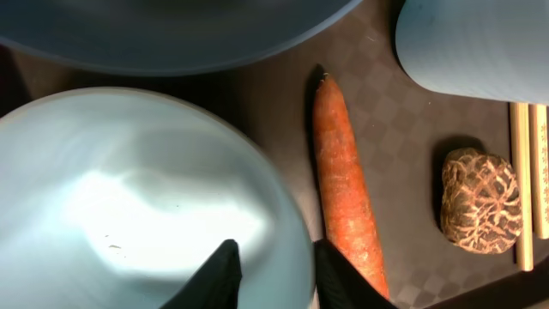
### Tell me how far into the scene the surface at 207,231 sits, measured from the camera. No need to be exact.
134 millimetres.

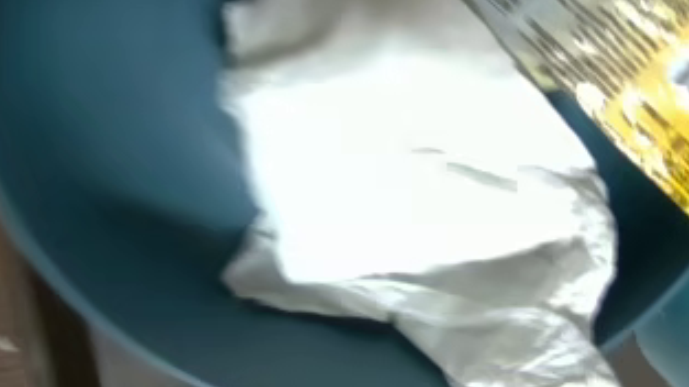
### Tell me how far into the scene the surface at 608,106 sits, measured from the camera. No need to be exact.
165 millimetres.

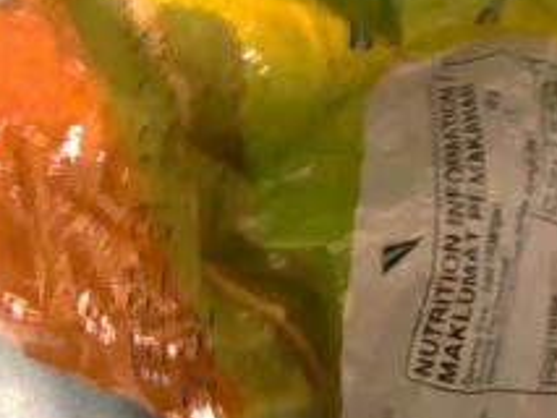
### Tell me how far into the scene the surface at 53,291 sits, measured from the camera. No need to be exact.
89 millimetres.

